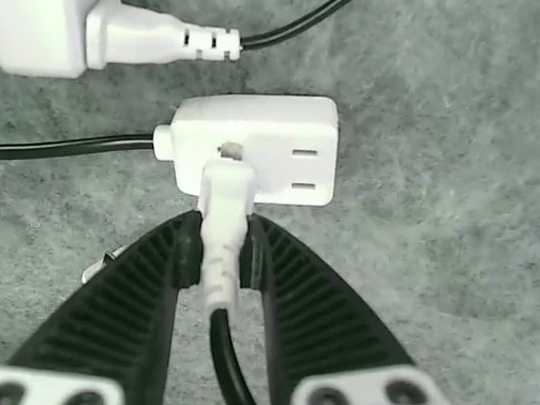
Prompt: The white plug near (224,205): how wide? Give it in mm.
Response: 11 millimetres

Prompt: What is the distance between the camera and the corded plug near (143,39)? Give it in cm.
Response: 12.3 centimetres

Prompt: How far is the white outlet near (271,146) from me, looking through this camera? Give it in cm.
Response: 13.9 centimetres

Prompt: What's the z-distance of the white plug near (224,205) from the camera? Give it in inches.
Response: 5.0 inches

